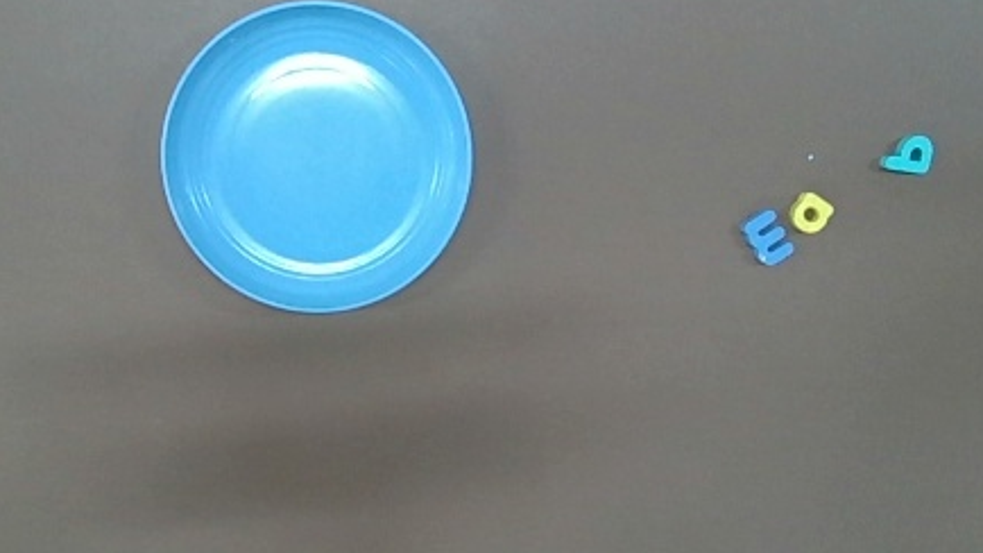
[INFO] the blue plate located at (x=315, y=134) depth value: 572 millimeters
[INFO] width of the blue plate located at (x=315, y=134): 196 millimeters
